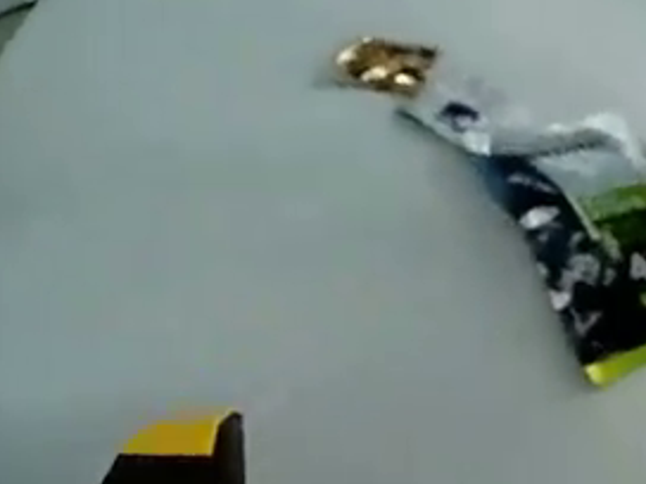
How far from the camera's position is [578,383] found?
188mm

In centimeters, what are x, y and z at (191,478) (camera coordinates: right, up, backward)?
(-3.0, -4.5, -9.0)

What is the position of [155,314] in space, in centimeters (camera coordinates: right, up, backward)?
(-8.3, -3.4, -23.2)

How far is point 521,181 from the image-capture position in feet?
0.826

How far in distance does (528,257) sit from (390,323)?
0.075 meters

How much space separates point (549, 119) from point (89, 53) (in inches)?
14.75

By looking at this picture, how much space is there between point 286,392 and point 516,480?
98 millimetres

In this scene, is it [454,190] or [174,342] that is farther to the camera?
[454,190]

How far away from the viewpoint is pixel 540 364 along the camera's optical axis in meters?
0.196

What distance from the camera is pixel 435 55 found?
1.092 ft

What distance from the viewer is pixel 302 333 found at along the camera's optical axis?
0.719ft

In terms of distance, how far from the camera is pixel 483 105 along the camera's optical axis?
297 millimetres

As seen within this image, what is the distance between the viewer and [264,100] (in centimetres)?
31.6

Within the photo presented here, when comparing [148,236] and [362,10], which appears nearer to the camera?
[148,236]

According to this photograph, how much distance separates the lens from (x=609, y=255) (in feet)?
0.711

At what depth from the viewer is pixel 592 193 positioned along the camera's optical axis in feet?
0.790

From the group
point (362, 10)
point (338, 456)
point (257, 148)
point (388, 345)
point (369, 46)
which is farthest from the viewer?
point (362, 10)

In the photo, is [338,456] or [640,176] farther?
[640,176]

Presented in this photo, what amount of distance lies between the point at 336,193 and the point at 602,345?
15.1 centimetres

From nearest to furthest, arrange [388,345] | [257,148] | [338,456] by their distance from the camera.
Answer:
[338,456]
[388,345]
[257,148]

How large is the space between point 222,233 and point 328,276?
0.203 feet

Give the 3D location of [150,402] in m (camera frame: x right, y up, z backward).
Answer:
(-0.081, -0.069, -0.207)
